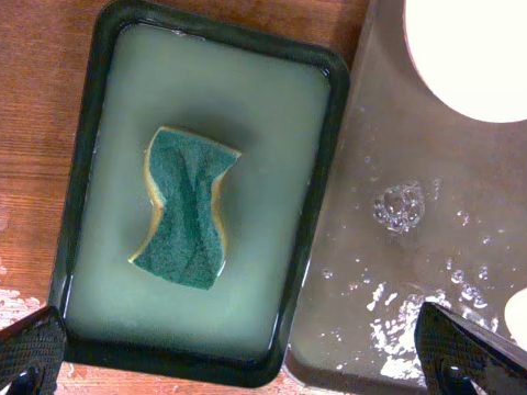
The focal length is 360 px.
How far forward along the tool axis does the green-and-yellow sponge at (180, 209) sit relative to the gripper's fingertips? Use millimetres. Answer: 173
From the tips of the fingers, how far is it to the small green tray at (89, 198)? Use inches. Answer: 9.2
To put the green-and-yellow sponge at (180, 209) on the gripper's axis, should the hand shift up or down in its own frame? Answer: down
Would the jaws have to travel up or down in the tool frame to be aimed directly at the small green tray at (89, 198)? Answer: down
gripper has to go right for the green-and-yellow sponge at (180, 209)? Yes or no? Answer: no
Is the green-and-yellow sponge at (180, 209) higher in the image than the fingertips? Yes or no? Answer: yes
